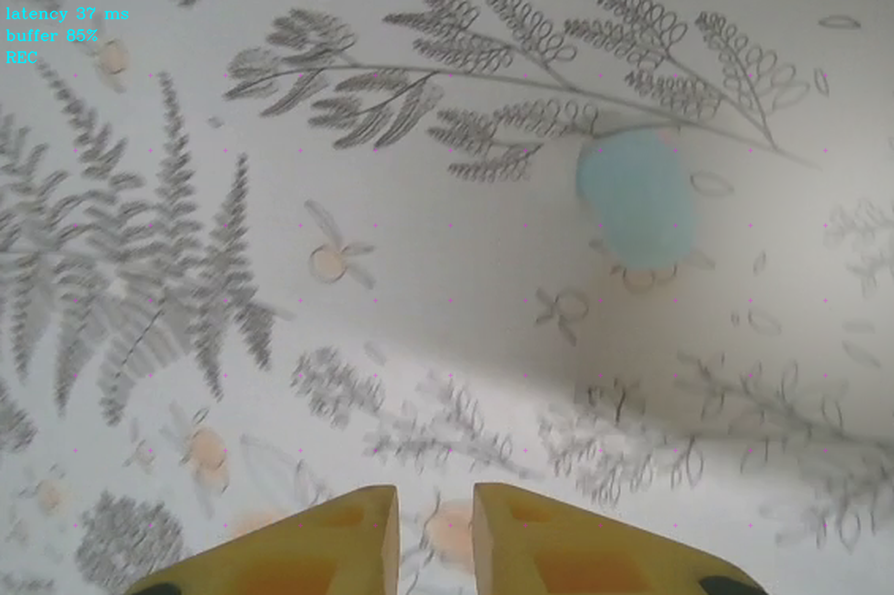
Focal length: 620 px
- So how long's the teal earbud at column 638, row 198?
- 0.9 inches
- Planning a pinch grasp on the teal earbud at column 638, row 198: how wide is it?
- 0.6 inches
